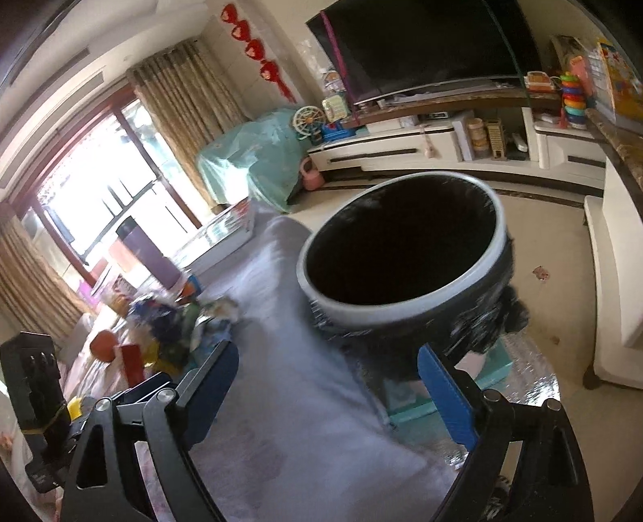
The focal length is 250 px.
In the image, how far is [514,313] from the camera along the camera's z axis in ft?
0.48

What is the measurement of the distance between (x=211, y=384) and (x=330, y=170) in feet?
5.79

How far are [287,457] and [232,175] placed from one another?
191.2 centimetres

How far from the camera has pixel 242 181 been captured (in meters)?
1.67

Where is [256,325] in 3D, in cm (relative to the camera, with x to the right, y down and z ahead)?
(-6.4, 6.2, 23.2)

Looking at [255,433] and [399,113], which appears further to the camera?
[399,113]

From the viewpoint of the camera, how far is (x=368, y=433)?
0.15m

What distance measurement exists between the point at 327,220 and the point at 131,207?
10.804 ft

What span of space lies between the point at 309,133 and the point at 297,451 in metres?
1.82

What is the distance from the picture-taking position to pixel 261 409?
0.525 feet

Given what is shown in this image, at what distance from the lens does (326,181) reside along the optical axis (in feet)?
5.88

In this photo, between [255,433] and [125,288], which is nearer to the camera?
[255,433]

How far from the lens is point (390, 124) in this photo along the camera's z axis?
115.3 cm

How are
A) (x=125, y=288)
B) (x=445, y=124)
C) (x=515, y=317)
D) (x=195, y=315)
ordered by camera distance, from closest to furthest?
(x=515, y=317), (x=195, y=315), (x=125, y=288), (x=445, y=124)

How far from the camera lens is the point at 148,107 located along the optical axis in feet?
5.08

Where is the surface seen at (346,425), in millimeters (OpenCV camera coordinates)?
(17, 116, 148)

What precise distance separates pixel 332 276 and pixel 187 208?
2.35m

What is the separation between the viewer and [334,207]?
4.727 ft

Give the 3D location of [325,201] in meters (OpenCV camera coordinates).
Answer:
(0.025, -0.385, 1.572)

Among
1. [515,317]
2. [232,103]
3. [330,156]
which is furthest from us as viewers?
[232,103]

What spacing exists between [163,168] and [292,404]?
2522mm

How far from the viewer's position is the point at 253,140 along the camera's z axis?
5.603 ft

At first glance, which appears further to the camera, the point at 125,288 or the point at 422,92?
the point at 422,92
